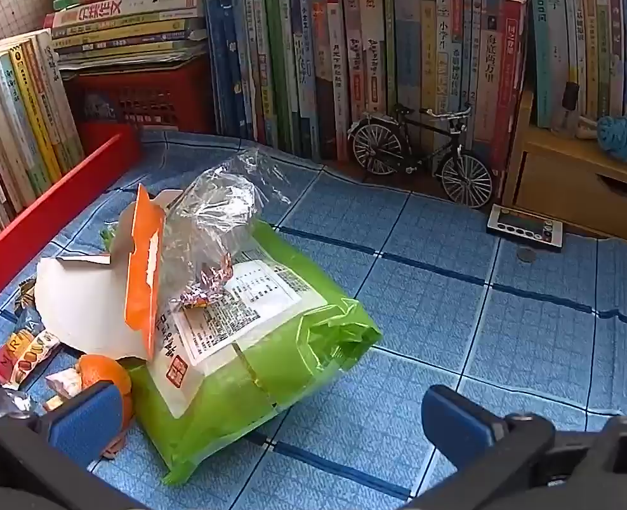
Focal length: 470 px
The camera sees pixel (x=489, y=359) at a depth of 13.8 in.
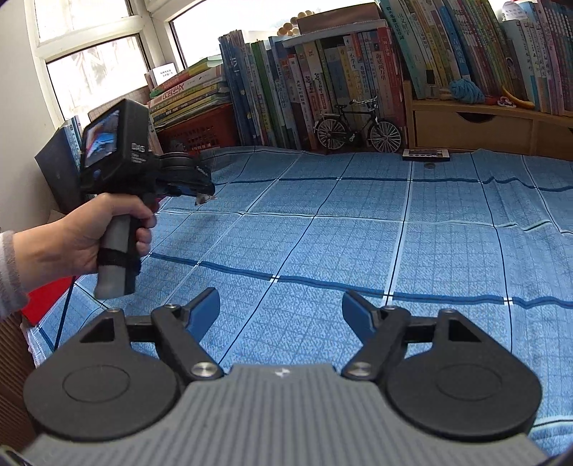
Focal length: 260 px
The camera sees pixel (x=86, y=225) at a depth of 6.9 in.
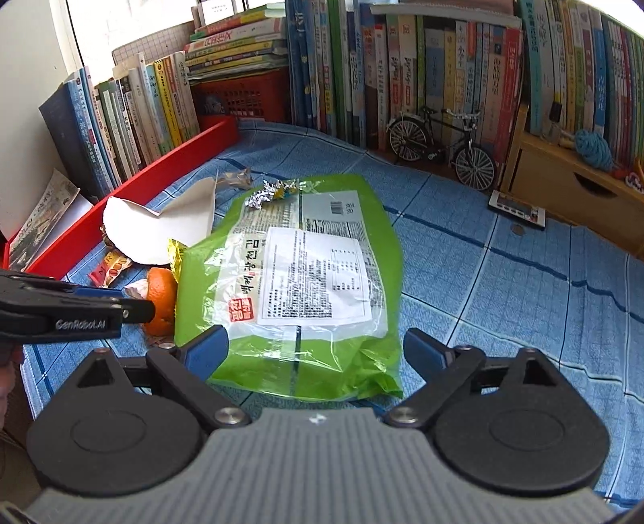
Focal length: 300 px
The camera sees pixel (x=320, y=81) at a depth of 15.9 in.
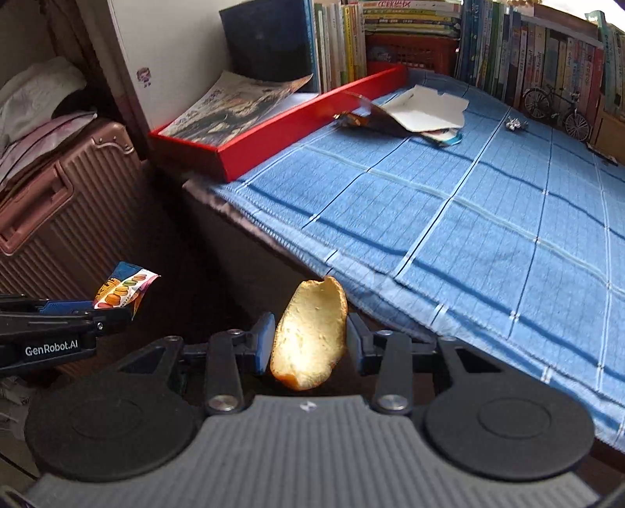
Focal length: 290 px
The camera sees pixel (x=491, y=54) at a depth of 17.2 in.
